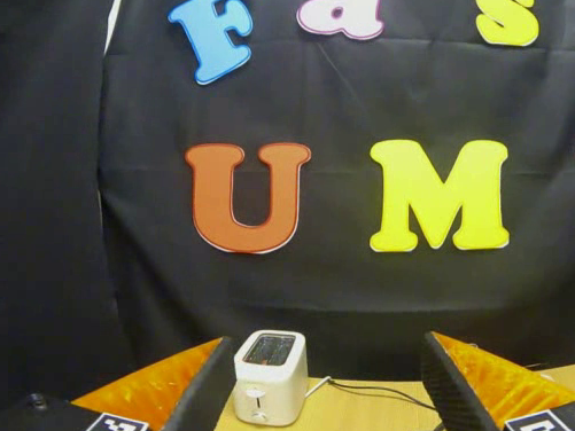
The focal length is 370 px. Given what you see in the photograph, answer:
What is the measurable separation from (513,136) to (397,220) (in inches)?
12.06

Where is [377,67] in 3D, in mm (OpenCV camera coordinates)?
(171, -331, 650)

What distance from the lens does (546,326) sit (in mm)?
638

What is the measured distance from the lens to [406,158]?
0.662 meters

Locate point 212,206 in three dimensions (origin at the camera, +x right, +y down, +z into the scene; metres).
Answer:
(-0.157, -0.019, 0.760)

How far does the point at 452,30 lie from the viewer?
60.1cm

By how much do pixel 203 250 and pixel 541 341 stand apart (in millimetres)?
793

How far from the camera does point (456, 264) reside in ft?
2.193

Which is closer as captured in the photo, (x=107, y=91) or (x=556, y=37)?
(x=556, y=37)

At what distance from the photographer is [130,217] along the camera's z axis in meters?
0.807

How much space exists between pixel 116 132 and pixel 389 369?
2.866 feet

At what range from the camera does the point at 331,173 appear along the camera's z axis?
2.292ft

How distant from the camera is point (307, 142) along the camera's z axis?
0.700 metres

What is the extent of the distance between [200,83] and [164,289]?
1.742ft

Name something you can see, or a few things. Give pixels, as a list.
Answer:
- white toaster [270, 377]

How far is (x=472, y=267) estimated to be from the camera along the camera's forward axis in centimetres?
66.2
